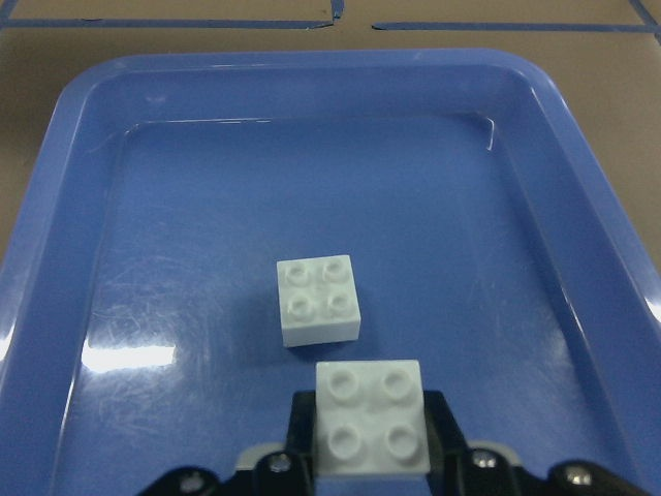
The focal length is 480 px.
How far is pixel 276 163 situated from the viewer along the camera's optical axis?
264 mm

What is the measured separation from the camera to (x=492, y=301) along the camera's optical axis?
8.65 inches

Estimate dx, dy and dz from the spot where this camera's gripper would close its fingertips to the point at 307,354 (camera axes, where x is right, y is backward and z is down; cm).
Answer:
(-2.3, -4.2, -1.4)

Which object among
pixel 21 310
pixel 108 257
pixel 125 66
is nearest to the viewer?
pixel 21 310

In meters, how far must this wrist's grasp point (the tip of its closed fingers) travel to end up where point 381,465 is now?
0.03

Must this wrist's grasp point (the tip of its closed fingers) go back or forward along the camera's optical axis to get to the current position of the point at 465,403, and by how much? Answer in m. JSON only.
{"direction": "forward", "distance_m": 0.033}

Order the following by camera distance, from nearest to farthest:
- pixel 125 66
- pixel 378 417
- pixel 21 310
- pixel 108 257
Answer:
1. pixel 378 417
2. pixel 21 310
3. pixel 108 257
4. pixel 125 66

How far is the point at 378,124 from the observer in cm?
28.5

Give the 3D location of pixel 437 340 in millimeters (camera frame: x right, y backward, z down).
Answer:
(44, -208, 42)

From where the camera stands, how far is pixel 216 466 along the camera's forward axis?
176 mm

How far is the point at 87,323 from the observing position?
0.677ft

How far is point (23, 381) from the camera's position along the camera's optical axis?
171 millimetres

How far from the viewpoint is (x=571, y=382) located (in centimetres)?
19.9

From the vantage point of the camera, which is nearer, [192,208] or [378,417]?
[378,417]

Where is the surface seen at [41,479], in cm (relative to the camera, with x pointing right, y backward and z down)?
(-10.5, -16.9, 8.4)

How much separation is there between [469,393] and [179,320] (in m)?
0.13

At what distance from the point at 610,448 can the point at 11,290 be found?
237 mm

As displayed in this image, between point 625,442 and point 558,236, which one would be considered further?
point 558,236

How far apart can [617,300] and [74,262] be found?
0.23 m

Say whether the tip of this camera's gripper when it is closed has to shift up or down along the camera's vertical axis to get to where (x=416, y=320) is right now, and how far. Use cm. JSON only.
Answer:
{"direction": "up", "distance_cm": 2.6}

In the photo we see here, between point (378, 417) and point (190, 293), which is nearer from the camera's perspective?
point (378, 417)

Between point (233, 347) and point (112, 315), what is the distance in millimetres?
57

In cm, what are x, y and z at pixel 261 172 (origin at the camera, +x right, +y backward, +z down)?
(-4.1, -26.0, -4.0)

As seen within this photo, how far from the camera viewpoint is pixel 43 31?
32.9 cm

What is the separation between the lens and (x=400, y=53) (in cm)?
27.5

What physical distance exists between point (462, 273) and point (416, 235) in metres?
0.03

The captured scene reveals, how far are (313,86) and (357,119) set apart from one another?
0.03 meters
